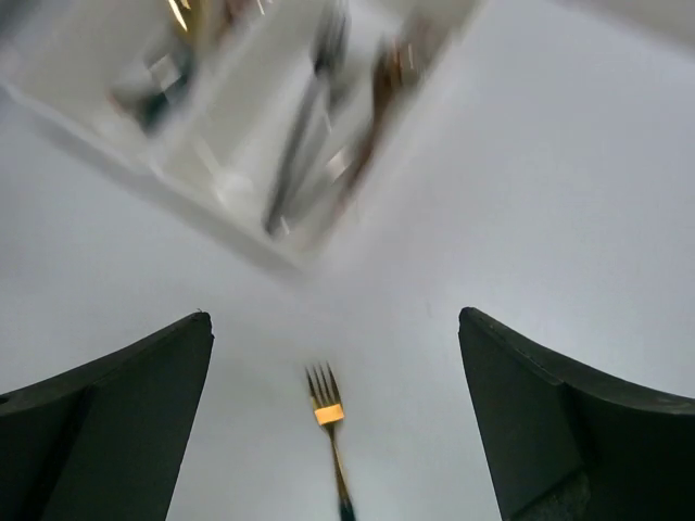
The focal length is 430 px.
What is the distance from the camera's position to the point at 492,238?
361 mm

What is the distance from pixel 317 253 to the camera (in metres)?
0.363

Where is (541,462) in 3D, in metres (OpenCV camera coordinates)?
(0.039, 0.040, 0.086)

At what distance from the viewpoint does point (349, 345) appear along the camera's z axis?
1.153 ft

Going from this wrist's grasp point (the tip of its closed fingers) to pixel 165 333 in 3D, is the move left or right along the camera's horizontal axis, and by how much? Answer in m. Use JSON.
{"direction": "left", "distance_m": 0.046}

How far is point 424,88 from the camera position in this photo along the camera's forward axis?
1.249 ft

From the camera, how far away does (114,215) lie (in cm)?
37.4

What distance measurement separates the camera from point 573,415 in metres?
0.073

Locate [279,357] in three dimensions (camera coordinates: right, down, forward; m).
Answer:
(-0.057, 0.077, 0.352)

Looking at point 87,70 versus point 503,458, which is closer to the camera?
point 503,458

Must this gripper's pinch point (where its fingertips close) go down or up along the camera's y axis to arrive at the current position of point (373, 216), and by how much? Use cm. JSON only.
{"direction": "up", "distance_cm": 5.9}

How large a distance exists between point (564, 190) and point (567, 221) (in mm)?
28

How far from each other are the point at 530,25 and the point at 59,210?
1.496ft

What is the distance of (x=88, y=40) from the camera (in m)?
0.362

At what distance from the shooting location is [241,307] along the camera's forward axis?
0.359 m

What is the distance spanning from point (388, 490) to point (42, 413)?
0.317 m

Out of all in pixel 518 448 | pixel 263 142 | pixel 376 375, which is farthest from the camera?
pixel 263 142

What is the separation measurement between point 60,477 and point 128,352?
0.119 ft

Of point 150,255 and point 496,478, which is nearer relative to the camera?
point 496,478

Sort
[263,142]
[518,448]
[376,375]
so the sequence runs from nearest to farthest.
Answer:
[518,448], [376,375], [263,142]

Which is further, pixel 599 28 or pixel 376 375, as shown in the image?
pixel 599 28

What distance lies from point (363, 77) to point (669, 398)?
14.38 inches

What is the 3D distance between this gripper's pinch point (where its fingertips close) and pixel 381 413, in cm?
22.0

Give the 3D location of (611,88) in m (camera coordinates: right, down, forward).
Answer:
(0.233, -0.156, 0.376)

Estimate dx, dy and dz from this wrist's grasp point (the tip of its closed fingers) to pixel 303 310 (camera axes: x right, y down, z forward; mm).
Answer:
(-33, 20, 208)

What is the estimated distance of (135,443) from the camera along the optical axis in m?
0.096

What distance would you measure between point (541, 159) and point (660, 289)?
145mm
